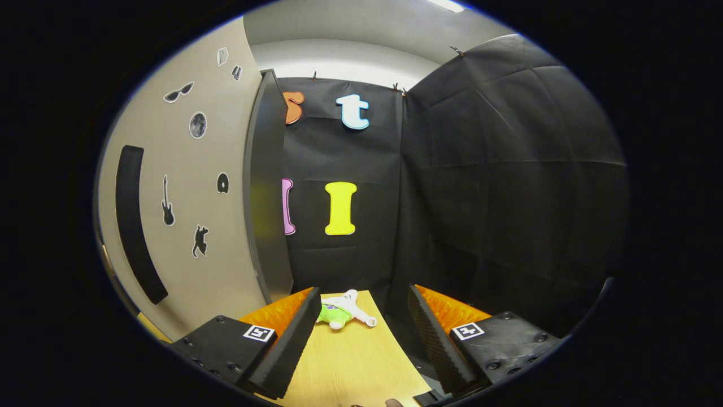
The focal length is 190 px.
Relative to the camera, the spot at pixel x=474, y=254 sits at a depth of 0.512 m.
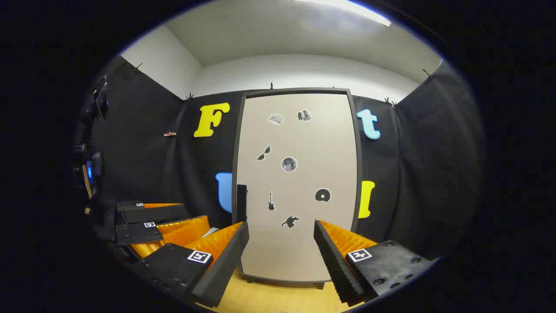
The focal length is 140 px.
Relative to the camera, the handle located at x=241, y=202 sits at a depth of 0.374 m.
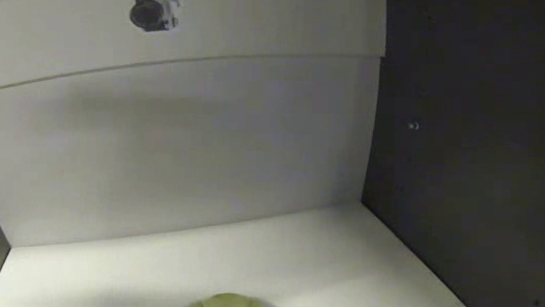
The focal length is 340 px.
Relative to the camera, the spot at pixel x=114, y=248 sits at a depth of 0.254 m.
